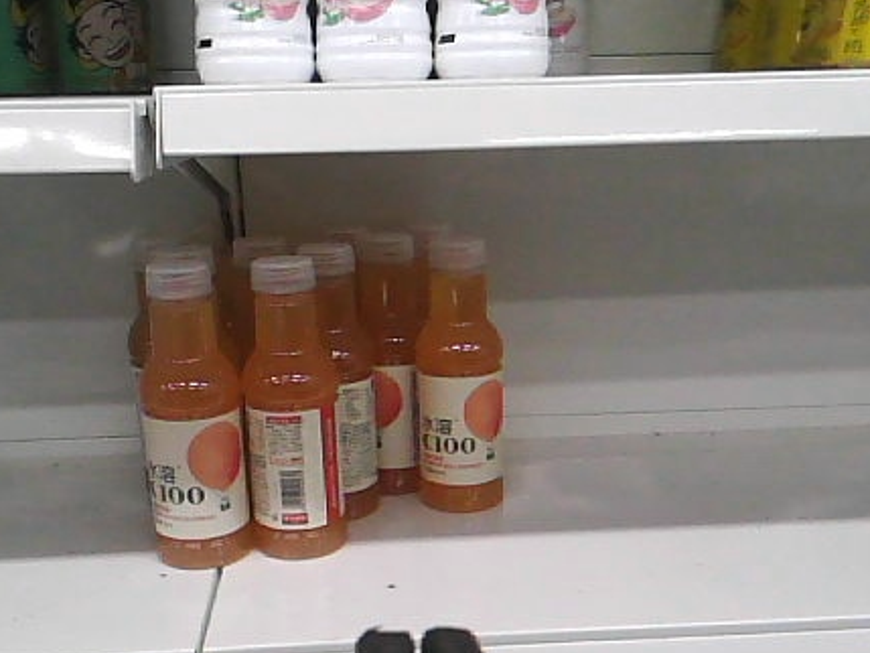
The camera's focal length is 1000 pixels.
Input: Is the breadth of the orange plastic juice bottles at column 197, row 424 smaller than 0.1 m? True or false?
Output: True
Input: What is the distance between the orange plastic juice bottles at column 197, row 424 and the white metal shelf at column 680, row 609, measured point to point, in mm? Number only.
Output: 317
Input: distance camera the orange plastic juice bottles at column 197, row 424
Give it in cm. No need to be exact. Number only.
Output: 63
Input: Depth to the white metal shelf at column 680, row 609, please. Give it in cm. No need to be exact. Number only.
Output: 60
